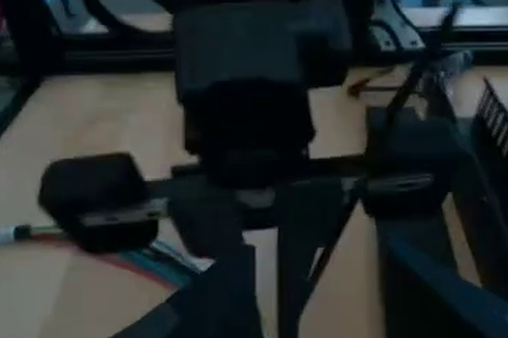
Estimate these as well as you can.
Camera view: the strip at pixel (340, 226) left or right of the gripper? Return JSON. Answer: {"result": "right"}
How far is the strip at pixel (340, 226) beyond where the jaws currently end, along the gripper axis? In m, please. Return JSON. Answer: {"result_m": 0.093}
